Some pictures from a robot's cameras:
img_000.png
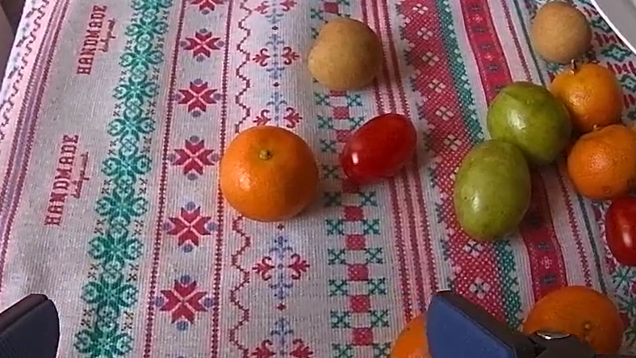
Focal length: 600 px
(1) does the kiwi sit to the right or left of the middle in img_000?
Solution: right
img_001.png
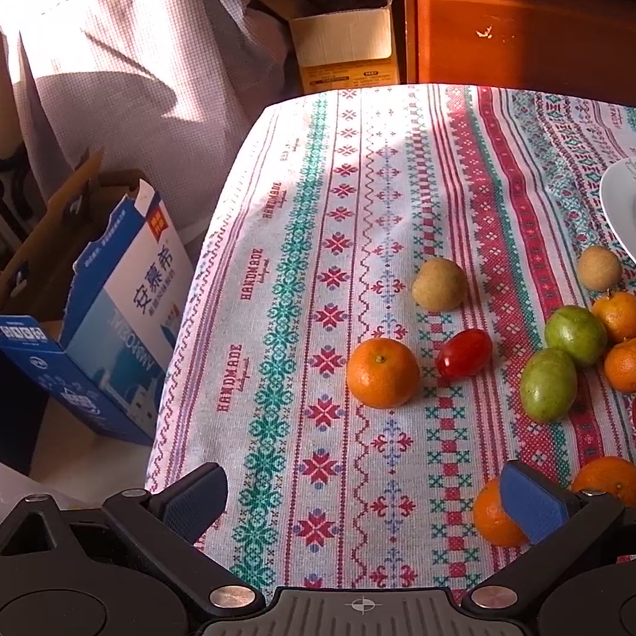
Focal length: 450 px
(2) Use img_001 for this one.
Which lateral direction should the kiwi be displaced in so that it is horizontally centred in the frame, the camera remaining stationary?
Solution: left
